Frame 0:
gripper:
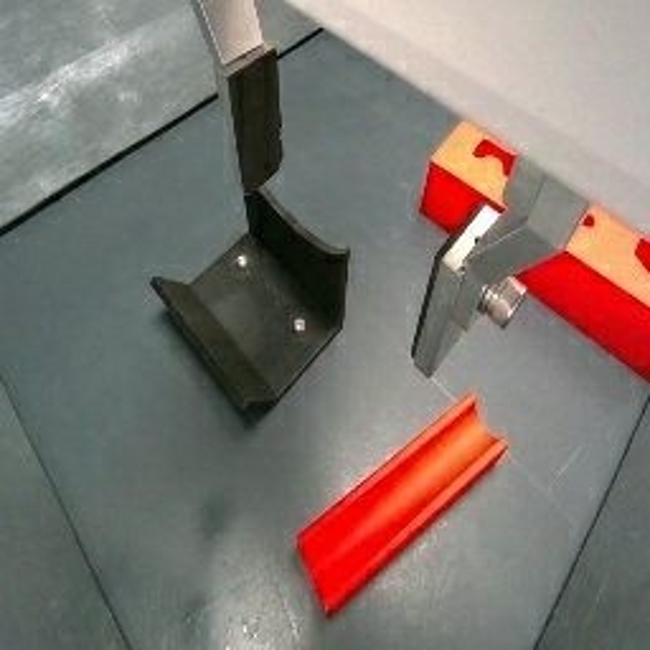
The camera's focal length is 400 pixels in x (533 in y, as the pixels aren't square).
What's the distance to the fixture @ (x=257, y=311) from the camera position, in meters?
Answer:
Looks like 0.343 m.
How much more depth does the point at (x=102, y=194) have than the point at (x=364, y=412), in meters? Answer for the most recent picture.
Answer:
The point at (x=102, y=194) is 0.104 m farther back.
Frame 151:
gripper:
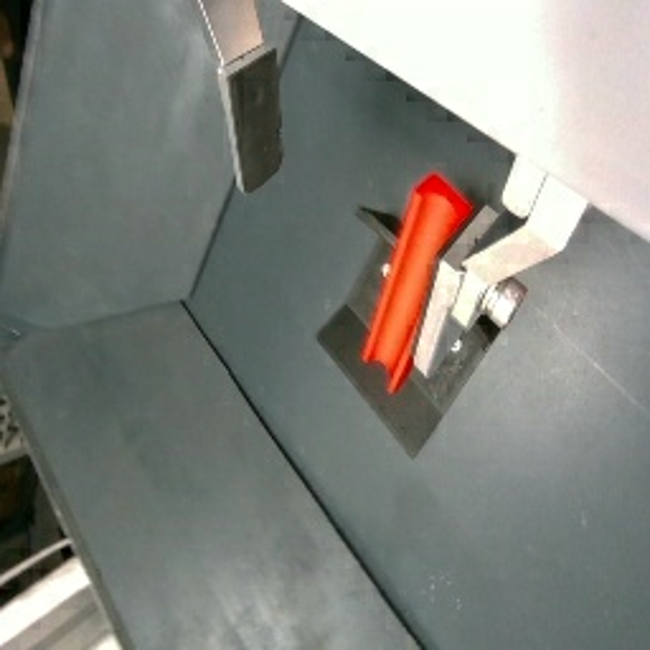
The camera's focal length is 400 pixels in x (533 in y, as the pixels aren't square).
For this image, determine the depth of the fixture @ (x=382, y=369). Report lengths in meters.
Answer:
0.360 m, roughly.
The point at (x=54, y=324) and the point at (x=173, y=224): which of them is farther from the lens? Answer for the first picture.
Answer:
My answer is the point at (x=173, y=224).
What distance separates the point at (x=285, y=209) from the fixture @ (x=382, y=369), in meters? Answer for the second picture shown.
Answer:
Somewhere around 0.164 m.
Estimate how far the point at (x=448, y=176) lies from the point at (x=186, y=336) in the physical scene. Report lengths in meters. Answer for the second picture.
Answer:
Around 0.333 m.
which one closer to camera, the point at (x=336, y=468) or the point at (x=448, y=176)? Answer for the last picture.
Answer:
The point at (x=448, y=176) is the nearer one.
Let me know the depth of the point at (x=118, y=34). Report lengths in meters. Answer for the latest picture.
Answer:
The camera is 0.376 m from the point at (x=118, y=34).
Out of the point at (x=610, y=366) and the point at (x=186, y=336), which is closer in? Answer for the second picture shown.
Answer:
The nearer one is the point at (x=610, y=366).
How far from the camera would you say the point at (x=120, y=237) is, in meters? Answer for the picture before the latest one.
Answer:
0.388 m.
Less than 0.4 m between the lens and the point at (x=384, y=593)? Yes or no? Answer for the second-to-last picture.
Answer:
Yes
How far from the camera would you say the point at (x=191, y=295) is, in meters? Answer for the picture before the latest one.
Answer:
Looks like 0.341 m.
